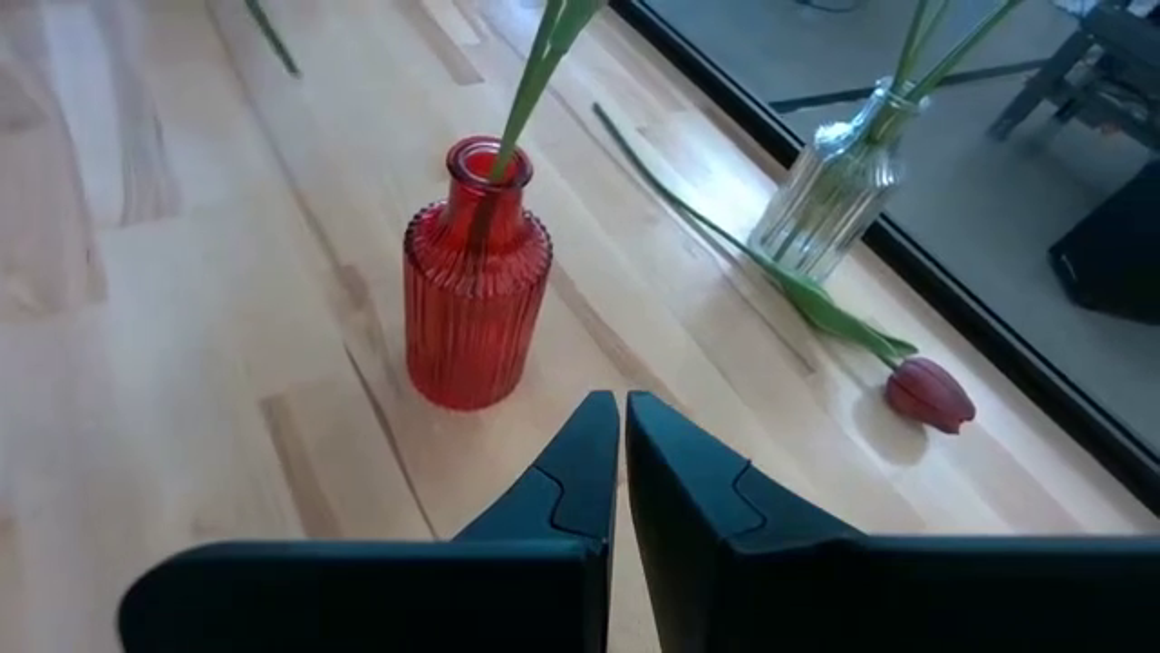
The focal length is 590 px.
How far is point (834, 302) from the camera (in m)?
0.355
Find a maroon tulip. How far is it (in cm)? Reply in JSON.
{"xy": [928, 392], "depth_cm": 31.9}
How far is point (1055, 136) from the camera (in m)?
2.628
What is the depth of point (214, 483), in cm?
23.9
